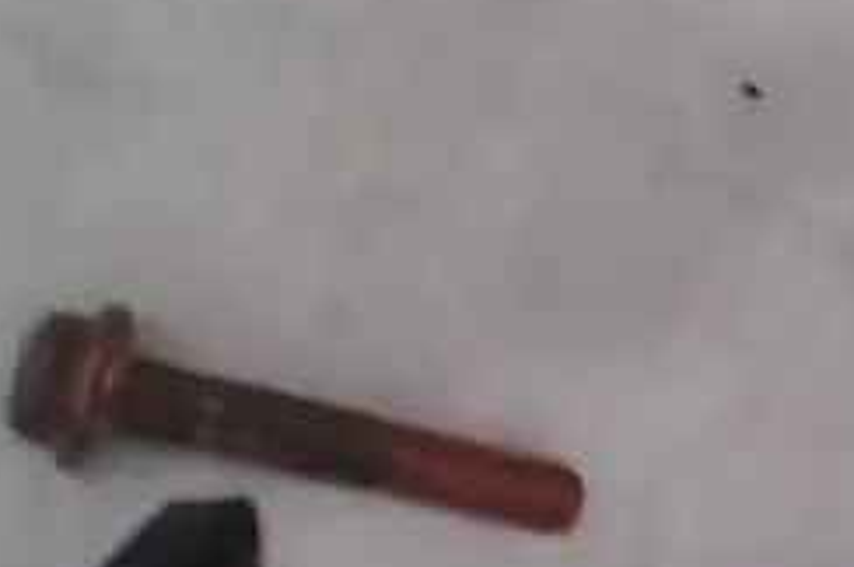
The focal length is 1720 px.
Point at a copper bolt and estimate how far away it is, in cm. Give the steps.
Location: (292, 425)
Edges: (15, 375), (486, 441)
Size in the image = sqrt((486 - 15)^2 + (441 - 375)^2) = 476 px
Real size: about 6.3 cm
Depth = focal length * real size / size in the image = 1720 * 6.3 / 476 = 22.8 cm
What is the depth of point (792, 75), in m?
0.264
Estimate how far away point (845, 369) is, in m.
0.262
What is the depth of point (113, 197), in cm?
22.3
